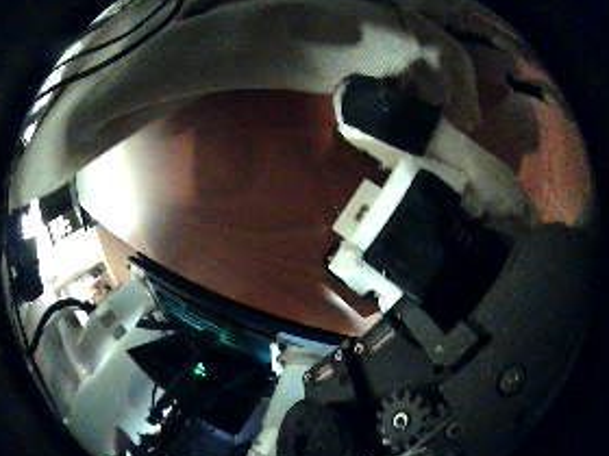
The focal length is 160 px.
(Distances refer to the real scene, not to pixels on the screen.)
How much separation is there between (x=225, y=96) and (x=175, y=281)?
0.342 meters

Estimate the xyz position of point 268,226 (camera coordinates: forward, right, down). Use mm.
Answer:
(84, -19, -1)

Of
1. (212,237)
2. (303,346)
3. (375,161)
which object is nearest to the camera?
(375,161)

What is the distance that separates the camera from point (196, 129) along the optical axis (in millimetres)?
74

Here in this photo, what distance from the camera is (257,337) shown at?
228 mm

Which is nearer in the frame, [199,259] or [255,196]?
[255,196]

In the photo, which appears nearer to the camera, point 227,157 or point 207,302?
point 227,157

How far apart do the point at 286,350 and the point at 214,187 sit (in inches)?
9.69

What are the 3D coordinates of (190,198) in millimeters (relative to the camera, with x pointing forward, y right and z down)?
(91, -73, -20)

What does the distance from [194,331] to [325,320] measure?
15.79 inches

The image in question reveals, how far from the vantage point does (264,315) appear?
0.225m

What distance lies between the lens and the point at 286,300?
0.330ft

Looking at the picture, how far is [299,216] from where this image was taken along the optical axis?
0.077m

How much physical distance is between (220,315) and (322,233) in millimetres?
273

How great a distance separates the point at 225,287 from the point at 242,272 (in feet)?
0.095

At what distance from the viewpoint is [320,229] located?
0.077 meters

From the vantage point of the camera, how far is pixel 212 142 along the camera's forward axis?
0.074m

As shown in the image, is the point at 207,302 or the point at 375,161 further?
the point at 207,302

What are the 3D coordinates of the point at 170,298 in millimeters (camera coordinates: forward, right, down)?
(275, -296, 153)

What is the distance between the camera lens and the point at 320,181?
0.227 ft

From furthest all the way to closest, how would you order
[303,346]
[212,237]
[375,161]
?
[303,346] → [212,237] → [375,161]

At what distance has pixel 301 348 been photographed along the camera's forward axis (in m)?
0.201
